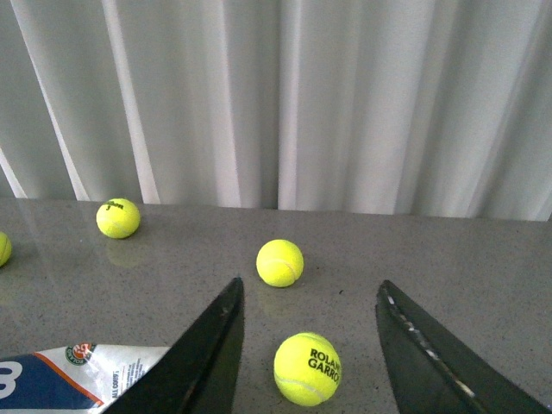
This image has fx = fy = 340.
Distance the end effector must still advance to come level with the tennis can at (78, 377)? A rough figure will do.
About 113 mm, forward only.
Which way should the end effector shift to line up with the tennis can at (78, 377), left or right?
Looks like left.
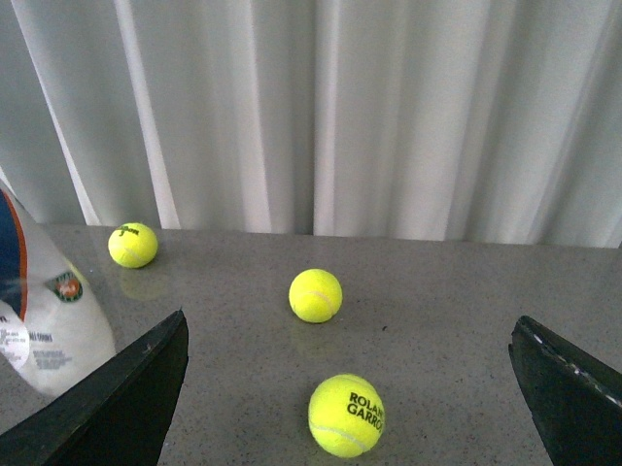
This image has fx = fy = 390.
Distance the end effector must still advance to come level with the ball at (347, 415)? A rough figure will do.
About 128 mm, forward only.
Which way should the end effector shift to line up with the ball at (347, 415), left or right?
Looks like right.
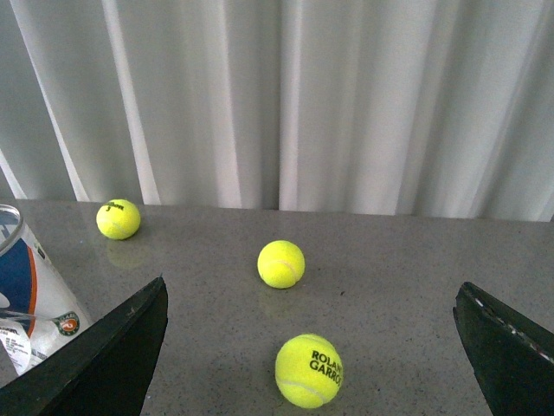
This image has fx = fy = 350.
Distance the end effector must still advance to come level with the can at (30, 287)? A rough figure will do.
About 109 mm, forward only.
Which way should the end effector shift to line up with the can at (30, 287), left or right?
Looks like left.
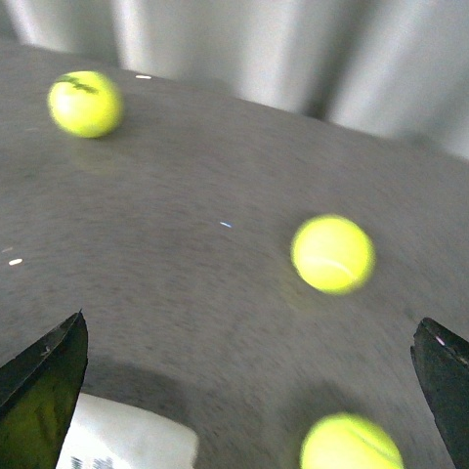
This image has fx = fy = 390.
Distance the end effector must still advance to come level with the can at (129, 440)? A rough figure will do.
About 70 mm, forward only.
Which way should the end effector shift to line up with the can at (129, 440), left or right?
Looks like left.
